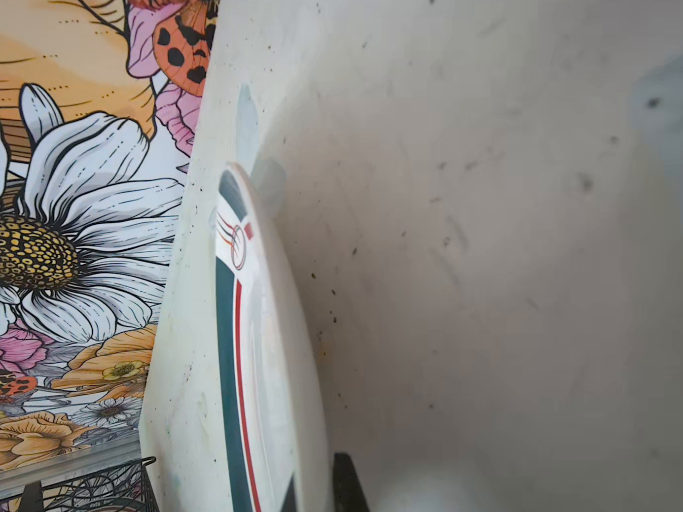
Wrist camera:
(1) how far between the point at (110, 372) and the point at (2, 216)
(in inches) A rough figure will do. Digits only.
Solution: 13
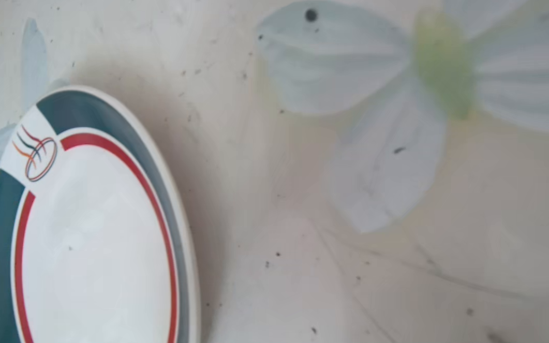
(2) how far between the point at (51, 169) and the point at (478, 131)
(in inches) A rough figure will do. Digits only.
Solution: 8
